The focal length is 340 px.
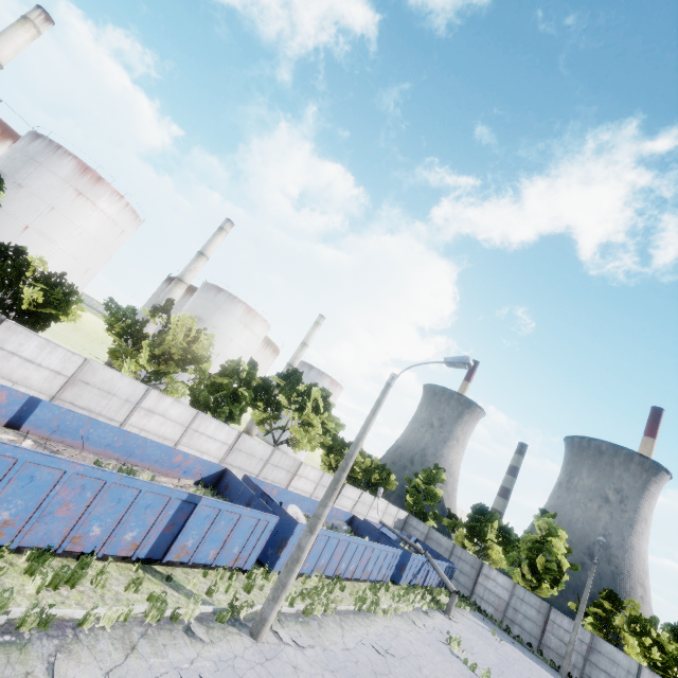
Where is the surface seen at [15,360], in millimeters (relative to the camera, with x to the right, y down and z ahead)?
(-11613, 779, 12164)

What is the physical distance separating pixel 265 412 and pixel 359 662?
18613 mm

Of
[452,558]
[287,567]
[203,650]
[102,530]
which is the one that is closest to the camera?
[203,650]

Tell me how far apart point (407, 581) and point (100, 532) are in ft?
72.7

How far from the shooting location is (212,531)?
11430mm

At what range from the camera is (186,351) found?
20312mm

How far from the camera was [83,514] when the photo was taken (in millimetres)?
8508

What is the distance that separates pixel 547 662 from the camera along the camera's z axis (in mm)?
26641

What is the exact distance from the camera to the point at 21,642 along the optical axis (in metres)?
6.11

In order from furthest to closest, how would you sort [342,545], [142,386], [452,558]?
[452,558], [342,545], [142,386]

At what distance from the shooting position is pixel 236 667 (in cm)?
839

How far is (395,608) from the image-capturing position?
18.6m

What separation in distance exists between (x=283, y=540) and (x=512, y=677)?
54.8 feet

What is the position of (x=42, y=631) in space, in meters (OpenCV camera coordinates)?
(-5.68, 5.62, 6.51)

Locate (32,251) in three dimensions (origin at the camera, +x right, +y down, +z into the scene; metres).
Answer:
(-30.42, -8.67, 33.62)

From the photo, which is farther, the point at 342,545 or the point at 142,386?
the point at 342,545

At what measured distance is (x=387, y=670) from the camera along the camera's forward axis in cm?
1227

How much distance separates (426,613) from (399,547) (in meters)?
3.92

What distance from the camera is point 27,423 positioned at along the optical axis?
10.7m

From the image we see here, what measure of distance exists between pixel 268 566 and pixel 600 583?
3961 inches

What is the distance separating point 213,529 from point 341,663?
6019 mm

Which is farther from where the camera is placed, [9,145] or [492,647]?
[9,145]
